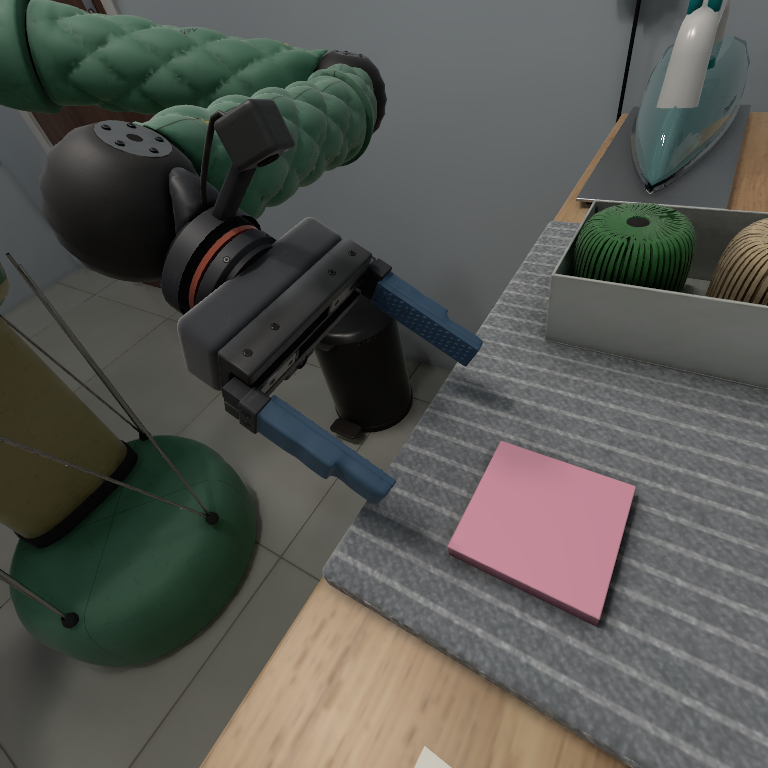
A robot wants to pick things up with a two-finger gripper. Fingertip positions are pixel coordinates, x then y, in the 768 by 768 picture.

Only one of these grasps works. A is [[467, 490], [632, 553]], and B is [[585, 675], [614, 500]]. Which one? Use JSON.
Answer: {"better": "A", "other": "finger_hits_object"}

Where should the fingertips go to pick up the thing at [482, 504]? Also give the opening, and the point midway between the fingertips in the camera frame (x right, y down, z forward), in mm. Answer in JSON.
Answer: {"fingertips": [[465, 492], [632, 560]], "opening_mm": 90, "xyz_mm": [86, 76, 248]}

